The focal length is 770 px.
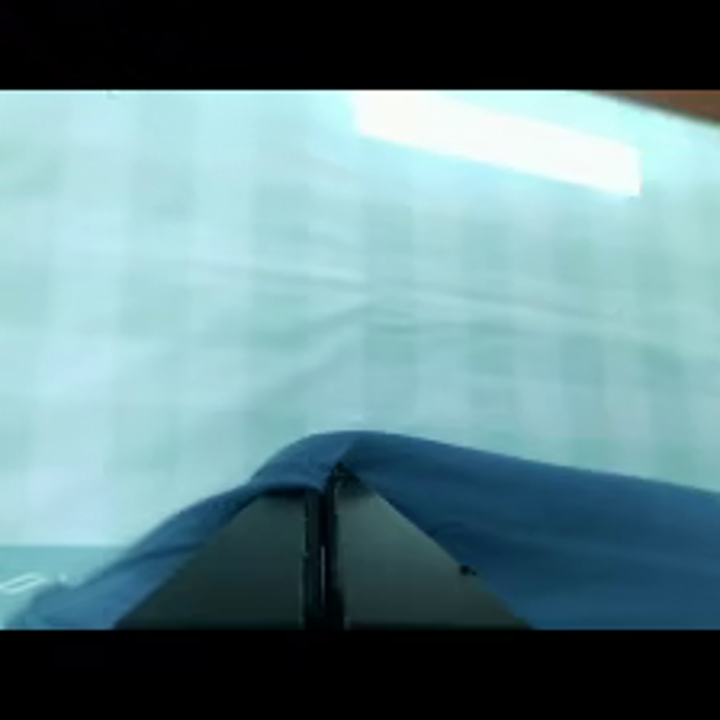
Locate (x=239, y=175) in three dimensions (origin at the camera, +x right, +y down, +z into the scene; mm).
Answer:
(-62, -127, 495)

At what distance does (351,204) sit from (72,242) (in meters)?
0.183

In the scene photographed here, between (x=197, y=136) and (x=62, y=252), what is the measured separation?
4.60 inches

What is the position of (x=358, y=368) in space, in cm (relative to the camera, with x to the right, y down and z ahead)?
(1.5, -0.3, 49.4)

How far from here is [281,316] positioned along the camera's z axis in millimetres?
483

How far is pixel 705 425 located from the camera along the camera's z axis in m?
0.590

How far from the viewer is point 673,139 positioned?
2.106 ft

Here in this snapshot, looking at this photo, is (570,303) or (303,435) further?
(570,303)

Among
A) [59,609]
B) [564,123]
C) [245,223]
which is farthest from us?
[564,123]

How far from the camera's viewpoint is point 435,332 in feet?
1.711

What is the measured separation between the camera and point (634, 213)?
0.609 metres

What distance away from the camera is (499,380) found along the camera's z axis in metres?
0.531

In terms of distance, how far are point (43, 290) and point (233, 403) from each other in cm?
12.4

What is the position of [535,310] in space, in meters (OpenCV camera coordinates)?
(0.143, -0.045, 0.555)

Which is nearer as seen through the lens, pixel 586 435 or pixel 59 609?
pixel 59 609

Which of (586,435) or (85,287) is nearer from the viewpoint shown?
(85,287)

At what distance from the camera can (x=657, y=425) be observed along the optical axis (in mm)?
573

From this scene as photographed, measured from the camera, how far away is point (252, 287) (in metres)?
0.480

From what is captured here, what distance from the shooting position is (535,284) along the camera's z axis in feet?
1.837

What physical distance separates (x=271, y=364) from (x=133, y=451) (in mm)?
98

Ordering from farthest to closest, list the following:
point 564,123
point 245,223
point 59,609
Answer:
point 564,123, point 245,223, point 59,609

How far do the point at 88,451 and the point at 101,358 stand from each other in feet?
0.176

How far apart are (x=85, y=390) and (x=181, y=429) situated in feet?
0.188
